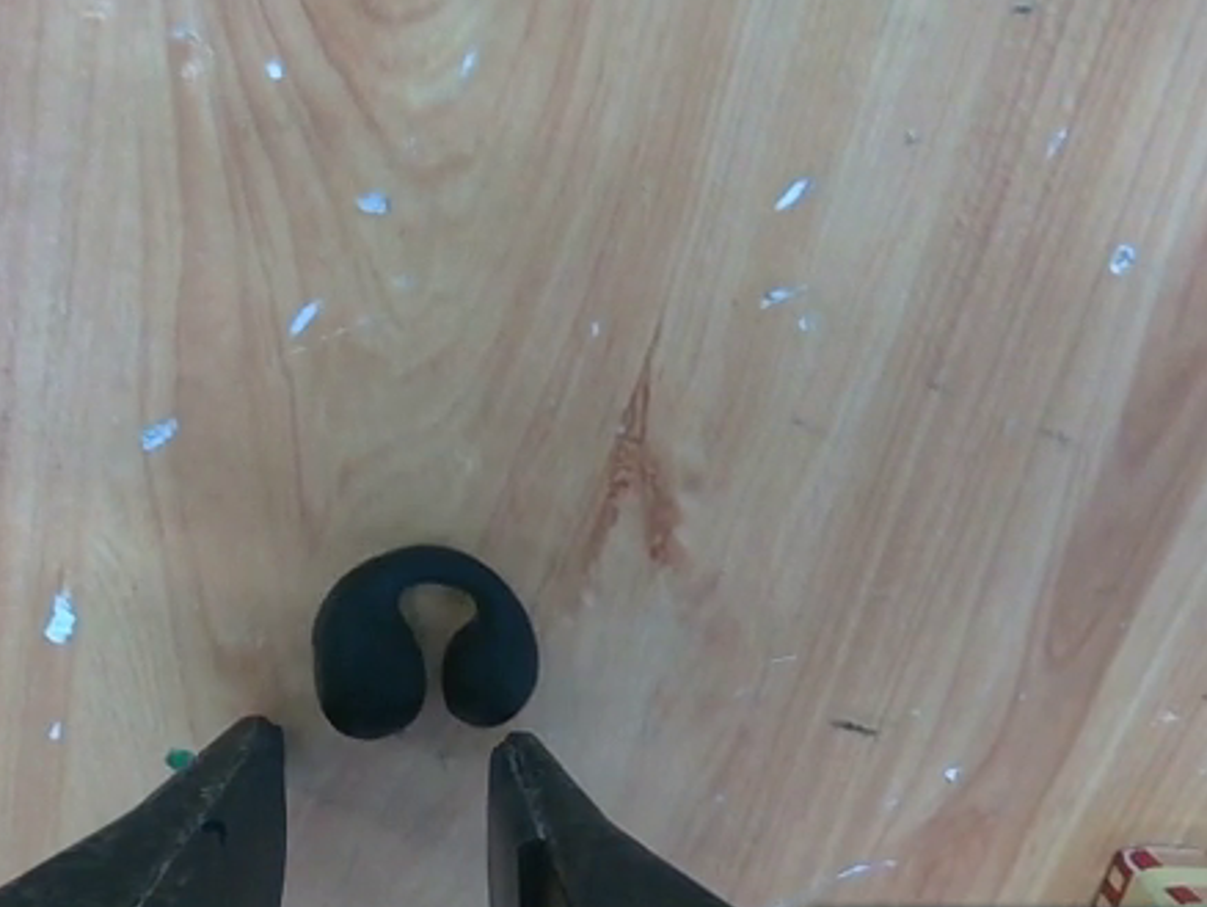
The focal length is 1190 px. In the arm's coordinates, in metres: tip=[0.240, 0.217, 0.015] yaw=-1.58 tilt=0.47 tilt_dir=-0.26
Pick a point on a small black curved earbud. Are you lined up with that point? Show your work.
Small black curved earbud: at (365, 640)
Spot straight below the gripper: (381, 745)
Gap right in the picture ~ -0.001 m
Gap up in the picture ~ 0.015 m
Picture right, in the arm's axes = (cos(yaw), sin(yaw)) = (cos(-1.58), sin(-1.58)) = (-0.009, -1.000)
Picture up, in the arm's axes = (-sin(yaw), cos(yaw)) = (1.000, -0.009)
Move = gap right * picture right + gap up * picture up = -0.001 * (-0.009, -1.000) + 0.015 * (1.000, -0.009) = (0.015, 0.001) m
Goal = tip + move = (0.240, 0.217) + (0.015, 0.001) = (0.255, 0.218) m
Length of the move = sqrt(0.015**2 + 0.001**2) = 0.015 m
Lined up (within 0.02 m)? 0.015 < 0.02, so yes
